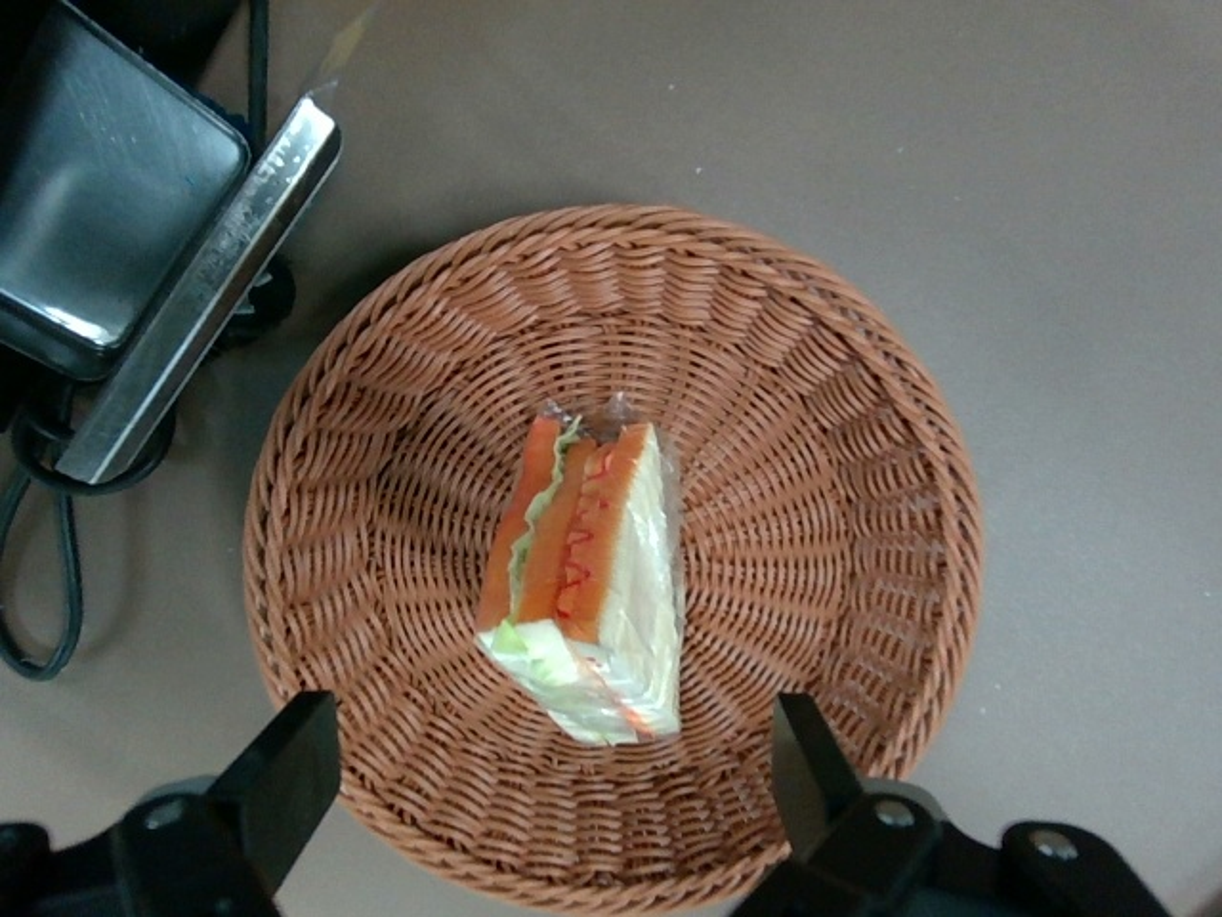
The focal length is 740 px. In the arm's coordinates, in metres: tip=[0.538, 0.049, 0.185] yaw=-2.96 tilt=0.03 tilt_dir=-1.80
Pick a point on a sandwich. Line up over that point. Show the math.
Sandwich: at (583, 583)
Spot straight below the gripper: (570, 629)
Offset right in the picture ≈ 0.004 m
Offset up in the picture ≈ 0.009 m
Picture right, in the arm's axes = (cos(yaw), sin(yaw)) = (cos(-2.96), sin(-2.96)) = (-0.984, -0.181)
Picture up, in the arm's axes = (-sin(yaw), cos(yaw)) = (0.181, -0.984)
Move = offset right × picture right + offset up × picture up = 0.004 × (-0.984, -0.181) + 0.009 × (0.181, -0.984) = (-0.002, -0.010) m
Goal = tip + move = (0.538, 0.049) + (-0.002, -0.010) = (0.536, 0.039) m
Distance to move = √((-0.002)² + (-0.010)²) = 0.010 m
Lined up to begin with (within 0.02 m)? 0.010 < 0.02, so yes
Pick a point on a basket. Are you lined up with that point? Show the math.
Basket: at (839, 404)
Spot straight below the gripper: (570, 629)
Offset right in the picture ≈ 0.108 m
Offset up in the picture ≈ 0.058 m
Picture right, in the arm's axes = (cos(yaw), sin(yaw)) = (cos(-2.96), sin(-2.96)) = (-0.984, -0.181)
Picture up, in the arm's axes = (-sin(yaw), cos(yaw)) = (0.181, -0.984)
Move = offset right × picture right + offset up × picture up = 0.108 × (-0.984, -0.181) + 0.058 × (0.181, -0.984) = (-0.096, -0.077) m
Goal = tip + move = (0.538, 0.049) + (-0.096, -0.077) = (0.442, -0.028) m
Distance to move = √((-0.096)² + (-0.077)²) = 0.123 m
Lined up (within 0.02 m)? 0.123 ≥ 0.02, so no
